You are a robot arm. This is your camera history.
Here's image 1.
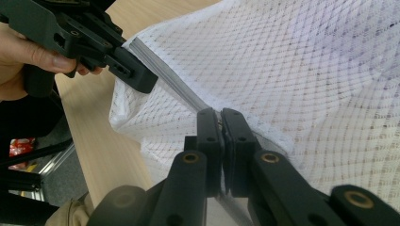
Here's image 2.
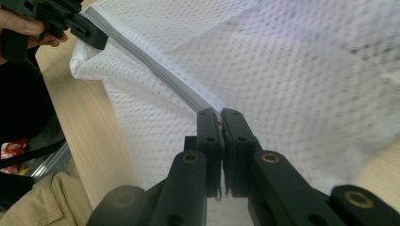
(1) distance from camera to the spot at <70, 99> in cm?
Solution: 28.5 cm
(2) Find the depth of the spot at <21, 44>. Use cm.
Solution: 22.8 cm
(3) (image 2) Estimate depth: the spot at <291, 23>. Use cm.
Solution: 17.4 cm
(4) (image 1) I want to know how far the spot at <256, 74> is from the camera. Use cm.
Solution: 17.3 cm
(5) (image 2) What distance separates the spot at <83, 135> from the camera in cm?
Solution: 23.9 cm
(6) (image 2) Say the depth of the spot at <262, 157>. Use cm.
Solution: 7.0 cm
